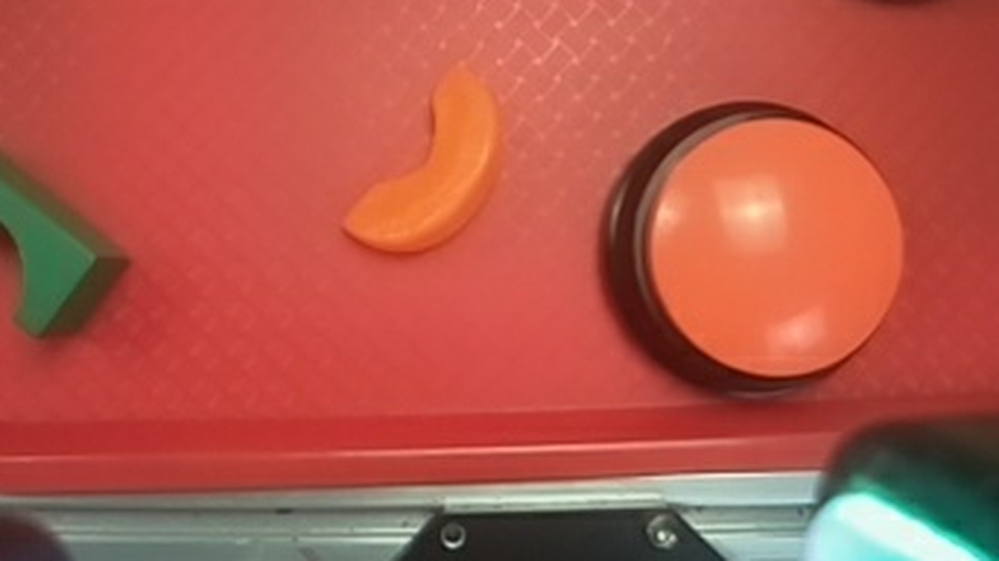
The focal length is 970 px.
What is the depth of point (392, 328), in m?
0.29
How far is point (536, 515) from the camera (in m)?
0.27
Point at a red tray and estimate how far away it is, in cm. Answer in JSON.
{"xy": [547, 395], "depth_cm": 29.1}
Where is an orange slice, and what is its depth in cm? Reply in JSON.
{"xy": [436, 173], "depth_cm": 28.3}
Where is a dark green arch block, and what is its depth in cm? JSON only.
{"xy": [24, 208], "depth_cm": 26.0}
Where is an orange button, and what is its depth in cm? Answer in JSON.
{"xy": [763, 246], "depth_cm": 26.6}
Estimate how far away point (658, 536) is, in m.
0.27
